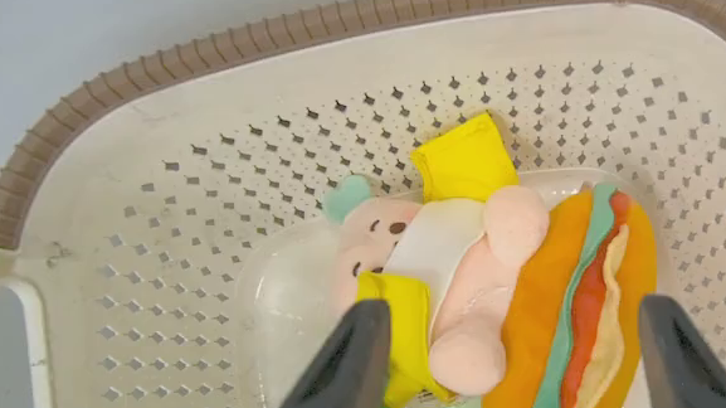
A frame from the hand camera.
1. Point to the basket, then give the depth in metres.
(386, 6), 0.241 meters
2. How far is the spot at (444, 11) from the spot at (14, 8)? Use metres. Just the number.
0.154
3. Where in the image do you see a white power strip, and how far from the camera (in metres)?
not in frame
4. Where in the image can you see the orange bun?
(569, 333)
